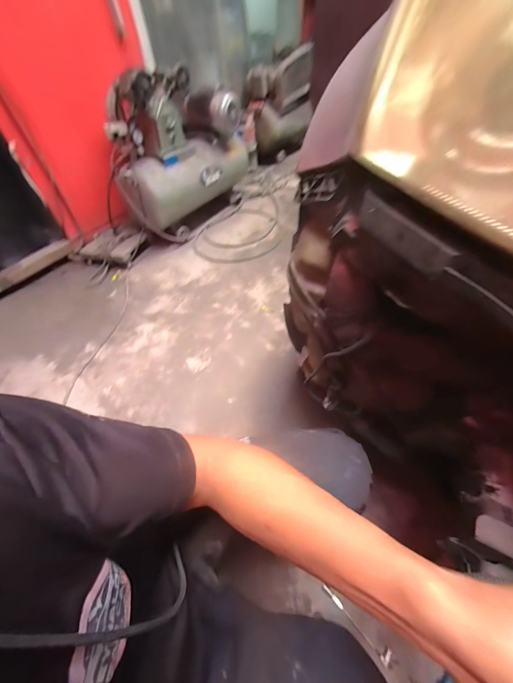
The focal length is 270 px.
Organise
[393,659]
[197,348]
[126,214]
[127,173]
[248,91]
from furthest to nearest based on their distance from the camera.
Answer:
[248,91] → [126,214] → [127,173] → [197,348] → [393,659]

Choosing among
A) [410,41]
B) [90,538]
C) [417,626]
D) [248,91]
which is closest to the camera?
[417,626]

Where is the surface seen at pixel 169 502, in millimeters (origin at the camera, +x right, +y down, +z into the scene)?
(-80, 147, 254)

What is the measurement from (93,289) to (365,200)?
4.846 ft

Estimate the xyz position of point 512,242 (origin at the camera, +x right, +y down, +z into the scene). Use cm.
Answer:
(17.6, -6.9, 18.1)

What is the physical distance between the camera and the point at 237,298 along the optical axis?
131.5 cm

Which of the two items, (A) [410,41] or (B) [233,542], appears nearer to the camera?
(A) [410,41]

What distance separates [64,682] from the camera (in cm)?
17.6

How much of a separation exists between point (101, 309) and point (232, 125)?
1299 mm

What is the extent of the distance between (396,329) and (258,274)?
114.2 centimetres

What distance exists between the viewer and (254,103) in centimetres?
199.7

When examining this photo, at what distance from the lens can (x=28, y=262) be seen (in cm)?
139.7

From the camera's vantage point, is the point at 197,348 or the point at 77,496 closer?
the point at 77,496

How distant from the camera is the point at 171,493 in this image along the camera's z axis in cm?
25.7

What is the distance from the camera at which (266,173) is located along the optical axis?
2181 millimetres

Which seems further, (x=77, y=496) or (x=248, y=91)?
(x=248, y=91)

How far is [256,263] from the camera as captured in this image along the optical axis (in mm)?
1506

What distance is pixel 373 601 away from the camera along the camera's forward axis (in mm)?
185

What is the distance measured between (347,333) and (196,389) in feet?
2.31

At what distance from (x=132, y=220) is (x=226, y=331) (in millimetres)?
917

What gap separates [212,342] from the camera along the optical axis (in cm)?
115.5

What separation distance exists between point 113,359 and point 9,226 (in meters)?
0.92

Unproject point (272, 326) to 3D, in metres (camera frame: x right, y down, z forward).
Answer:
(0.074, -0.070, 1.184)
